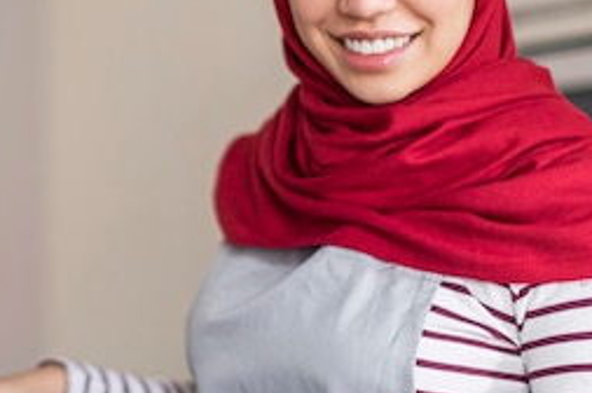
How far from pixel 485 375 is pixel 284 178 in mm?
264

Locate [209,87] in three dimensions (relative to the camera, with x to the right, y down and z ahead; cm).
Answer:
(-12, -16, 244)

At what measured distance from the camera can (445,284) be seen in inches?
47.2

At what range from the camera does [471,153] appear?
1.24 metres

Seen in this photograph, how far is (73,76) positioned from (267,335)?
147 cm

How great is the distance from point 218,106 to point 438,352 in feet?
4.22

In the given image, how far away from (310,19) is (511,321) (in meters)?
0.29

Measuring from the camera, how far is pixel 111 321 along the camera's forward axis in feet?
8.36

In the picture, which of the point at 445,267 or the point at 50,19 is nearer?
the point at 445,267

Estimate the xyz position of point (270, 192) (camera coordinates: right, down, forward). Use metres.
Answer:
(-0.02, 0.00, 1.37)

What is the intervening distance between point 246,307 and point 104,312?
1.31 metres

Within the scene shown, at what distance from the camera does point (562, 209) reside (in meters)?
1.17

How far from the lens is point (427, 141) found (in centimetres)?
125

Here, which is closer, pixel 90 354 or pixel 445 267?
pixel 445 267

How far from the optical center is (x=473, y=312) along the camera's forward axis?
1.18m

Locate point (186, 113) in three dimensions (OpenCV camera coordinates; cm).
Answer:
(-16, -12, 248)

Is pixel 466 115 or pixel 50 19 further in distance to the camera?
pixel 50 19

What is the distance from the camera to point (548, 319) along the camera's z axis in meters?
1.14

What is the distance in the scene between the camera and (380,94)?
50.6 inches

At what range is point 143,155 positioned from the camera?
8.29 feet

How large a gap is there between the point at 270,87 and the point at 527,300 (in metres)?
1.23
